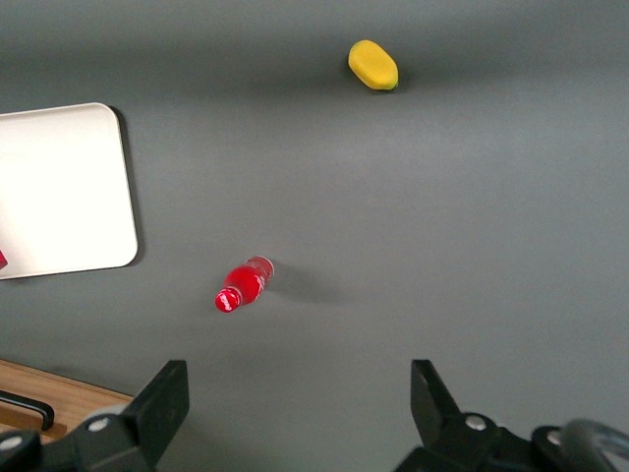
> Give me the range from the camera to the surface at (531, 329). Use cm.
62.4cm
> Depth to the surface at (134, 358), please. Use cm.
65.2cm
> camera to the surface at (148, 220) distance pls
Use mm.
624mm
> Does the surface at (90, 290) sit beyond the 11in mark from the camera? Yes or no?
yes
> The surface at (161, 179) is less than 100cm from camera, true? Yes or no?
yes
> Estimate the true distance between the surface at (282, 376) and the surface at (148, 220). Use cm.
33.3cm
